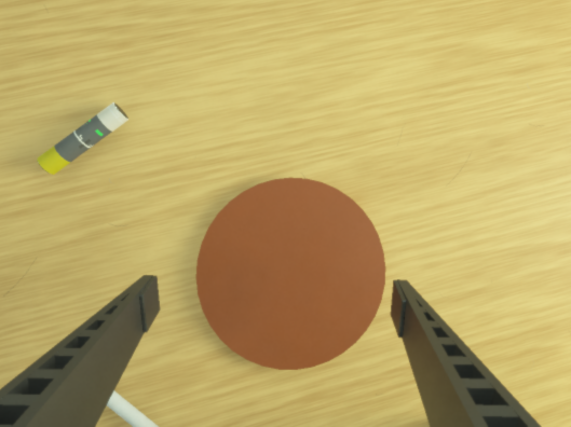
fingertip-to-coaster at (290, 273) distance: 34 mm
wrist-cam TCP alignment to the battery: 92 mm left and 58 mm up
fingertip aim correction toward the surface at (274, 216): 3 mm left and 19 mm up
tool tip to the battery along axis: 37 mm
